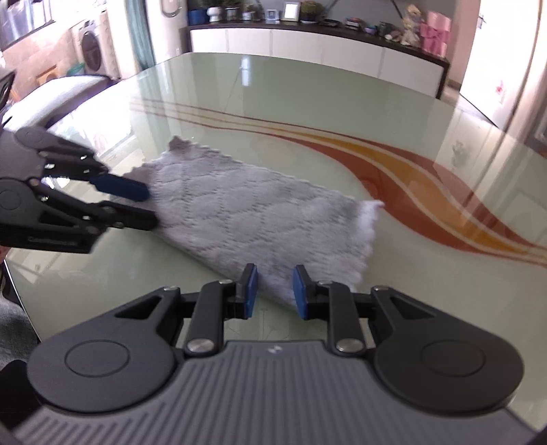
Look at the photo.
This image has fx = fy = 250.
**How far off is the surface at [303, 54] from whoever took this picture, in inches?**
58.1 inches

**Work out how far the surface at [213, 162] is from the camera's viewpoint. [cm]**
24.9 centimeters

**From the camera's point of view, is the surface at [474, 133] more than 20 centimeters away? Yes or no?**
yes

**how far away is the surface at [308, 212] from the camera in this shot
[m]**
0.203 meters

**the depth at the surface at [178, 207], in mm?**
207 millimeters

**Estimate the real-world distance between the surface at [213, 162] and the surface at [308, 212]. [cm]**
11.3 centimeters

